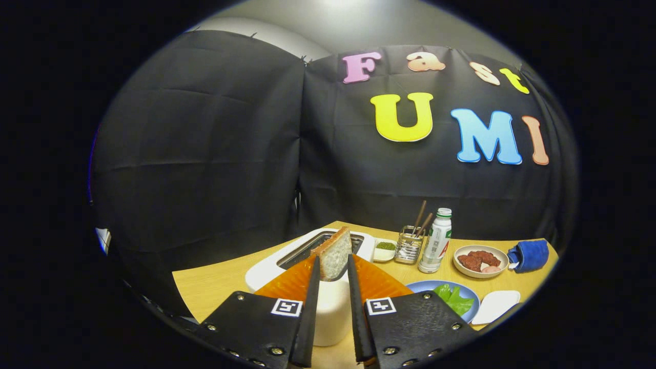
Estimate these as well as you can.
the depth at the white toaster at 266,271 (mm)? Answer in JSON.
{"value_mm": 157}

checking depth order, the point at 275,138 or the point at 288,257 nearer the camera? Answer in JSON.
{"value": "point at 288,257"}

Check which of the white bottle at 436,241 and the point at 321,169 is farther from the camera. Answer in JSON.
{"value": "point at 321,169"}

